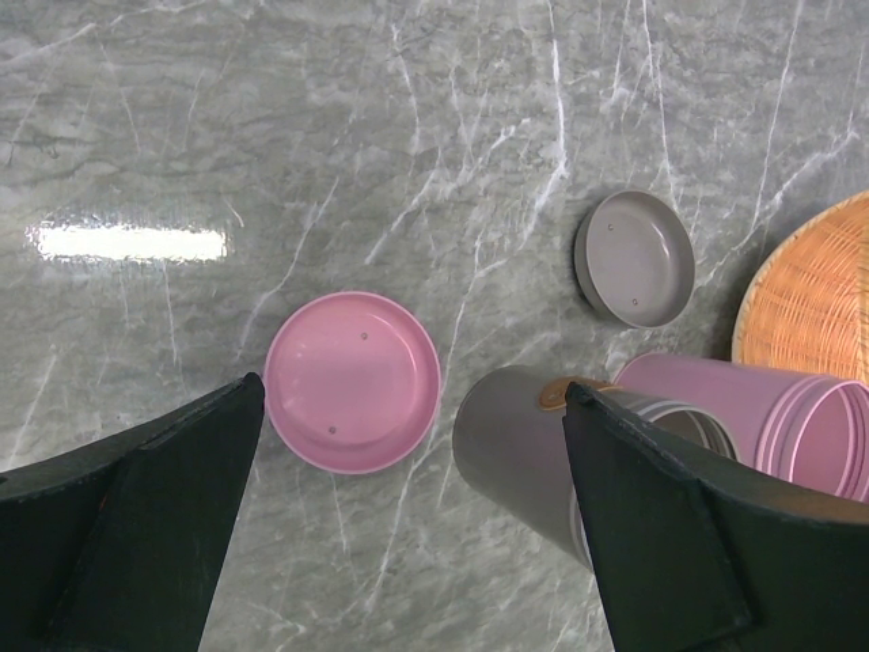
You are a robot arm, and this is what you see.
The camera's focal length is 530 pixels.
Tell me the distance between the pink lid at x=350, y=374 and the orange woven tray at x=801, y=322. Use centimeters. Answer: 47.2 centimeters
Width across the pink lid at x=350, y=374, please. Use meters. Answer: 0.111 meters
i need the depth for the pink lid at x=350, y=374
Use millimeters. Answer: 347 millimeters
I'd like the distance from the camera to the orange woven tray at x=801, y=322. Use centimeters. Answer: 53.7 centimeters
